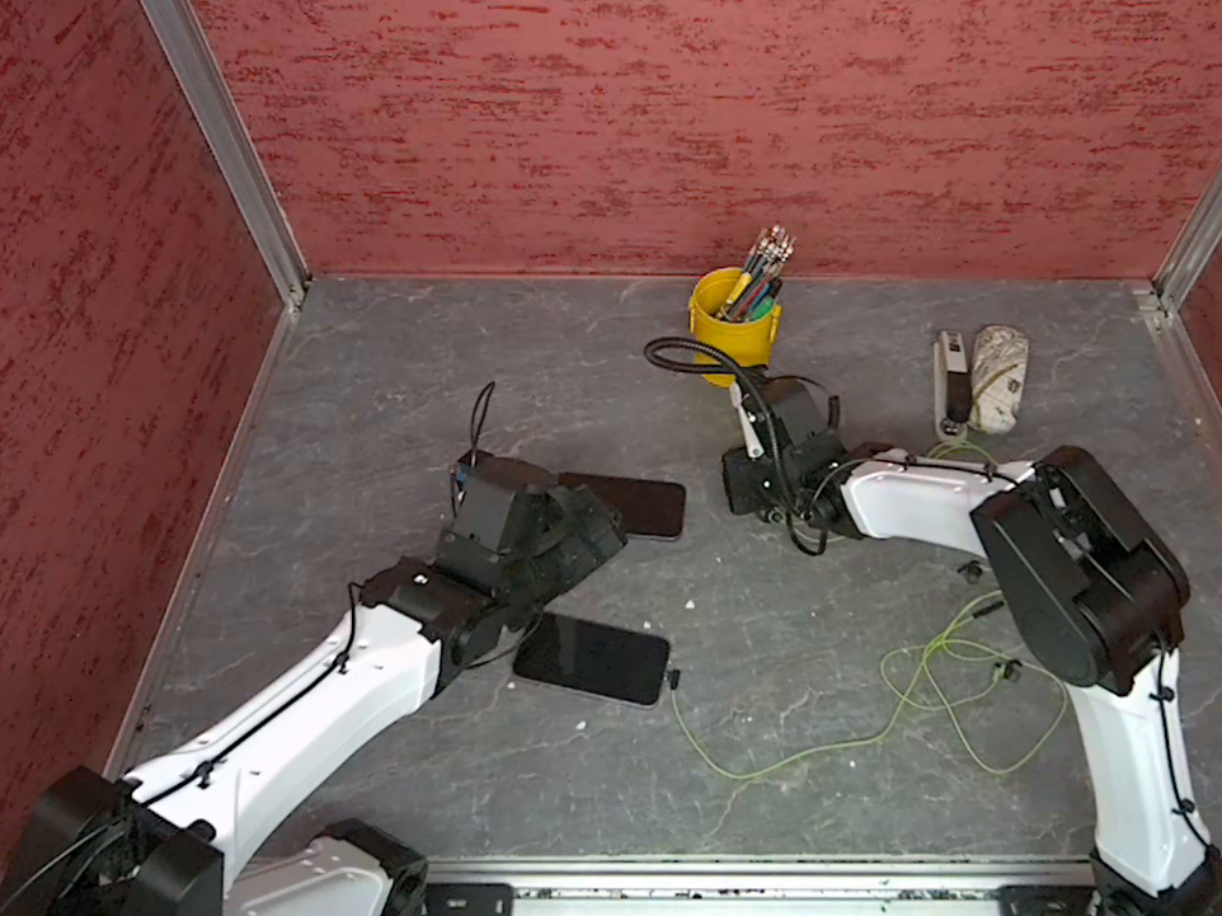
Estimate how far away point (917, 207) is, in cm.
117.4
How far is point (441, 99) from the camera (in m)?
1.053
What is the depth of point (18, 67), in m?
0.763
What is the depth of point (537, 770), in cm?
84.5
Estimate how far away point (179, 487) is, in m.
1.017
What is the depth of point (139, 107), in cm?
93.3
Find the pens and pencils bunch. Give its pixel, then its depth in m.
(755, 292), 1.051 m
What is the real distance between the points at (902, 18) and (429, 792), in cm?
89.4
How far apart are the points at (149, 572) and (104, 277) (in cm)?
30.8
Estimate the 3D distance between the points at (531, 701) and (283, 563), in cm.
31.4
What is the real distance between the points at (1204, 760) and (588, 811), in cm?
57.4
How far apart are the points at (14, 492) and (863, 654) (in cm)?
76.9
